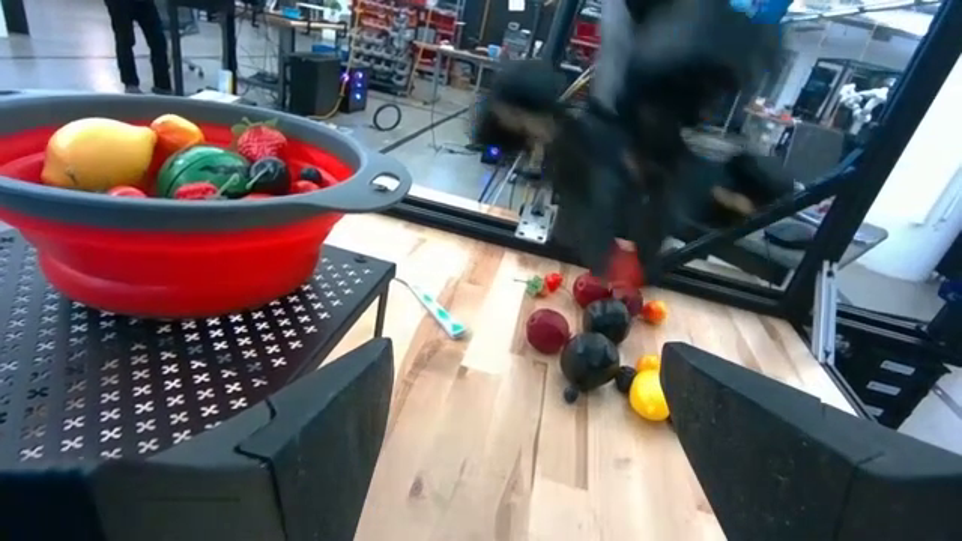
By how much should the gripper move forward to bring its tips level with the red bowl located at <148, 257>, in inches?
approximately 3.7 inches
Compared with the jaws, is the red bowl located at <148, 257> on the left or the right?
left
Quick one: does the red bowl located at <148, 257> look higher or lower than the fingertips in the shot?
higher
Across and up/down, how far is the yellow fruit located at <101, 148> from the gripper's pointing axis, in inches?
8.7 inches left, then 1.2 inches up
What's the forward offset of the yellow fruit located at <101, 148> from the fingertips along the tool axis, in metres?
approximately 0.175 metres
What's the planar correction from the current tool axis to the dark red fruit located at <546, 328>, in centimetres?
5.5 centimetres right, then 18.1 centimetres down
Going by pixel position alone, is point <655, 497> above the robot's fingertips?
no
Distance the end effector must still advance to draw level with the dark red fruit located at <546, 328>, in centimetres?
approximately 38.3 centimetres
